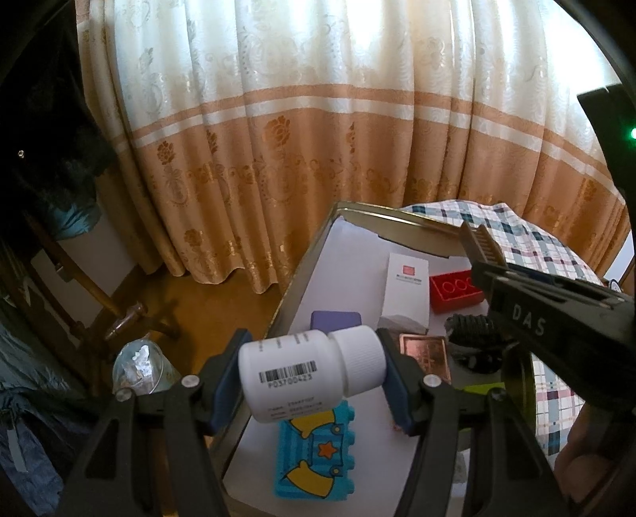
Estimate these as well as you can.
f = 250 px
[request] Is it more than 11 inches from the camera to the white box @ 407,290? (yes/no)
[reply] no
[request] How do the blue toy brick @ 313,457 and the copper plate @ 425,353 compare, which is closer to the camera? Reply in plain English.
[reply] That's the blue toy brick.
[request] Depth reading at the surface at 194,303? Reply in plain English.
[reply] 38.6 inches from the camera.
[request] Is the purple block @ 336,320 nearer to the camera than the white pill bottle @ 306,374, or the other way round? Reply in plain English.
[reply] It's the white pill bottle.
